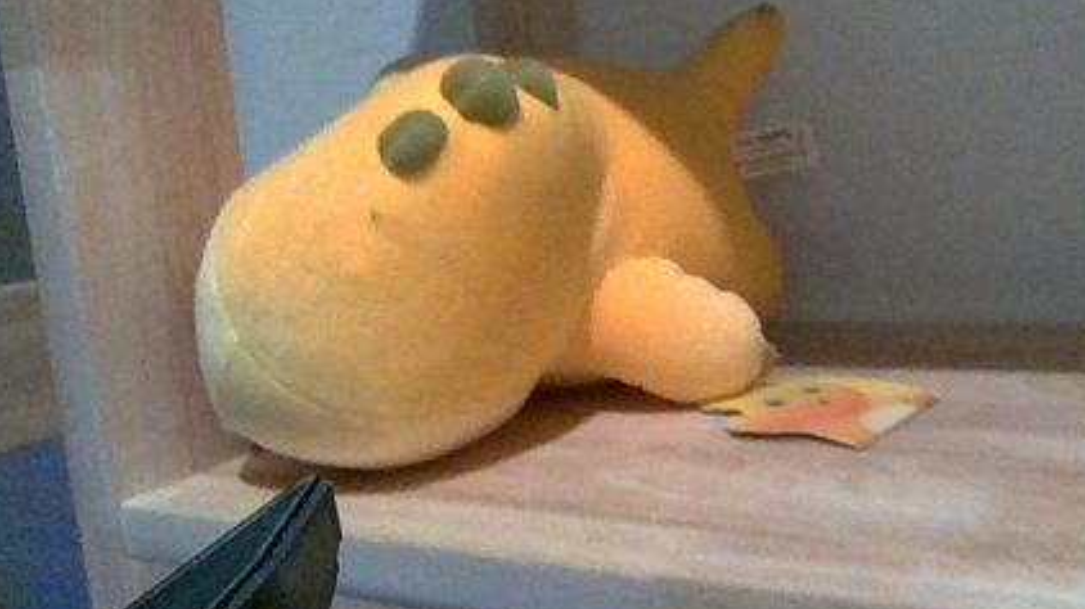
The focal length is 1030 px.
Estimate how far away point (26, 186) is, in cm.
29.2
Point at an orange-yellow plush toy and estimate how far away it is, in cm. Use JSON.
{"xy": [471, 268], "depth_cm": 28.3}
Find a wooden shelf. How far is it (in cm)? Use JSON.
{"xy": [942, 520], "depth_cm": 23.8}
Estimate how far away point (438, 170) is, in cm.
27.6
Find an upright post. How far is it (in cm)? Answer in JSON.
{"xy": [109, 101], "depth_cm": 30.1}
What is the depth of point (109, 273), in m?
0.30
